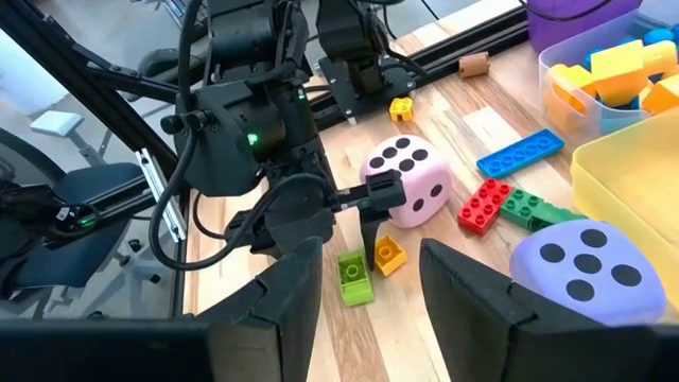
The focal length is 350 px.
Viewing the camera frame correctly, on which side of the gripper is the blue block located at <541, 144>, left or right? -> right
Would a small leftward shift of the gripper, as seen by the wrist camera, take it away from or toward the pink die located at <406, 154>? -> away from
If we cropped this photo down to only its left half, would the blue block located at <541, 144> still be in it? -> no
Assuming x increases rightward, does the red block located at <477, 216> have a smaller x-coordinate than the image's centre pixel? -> no
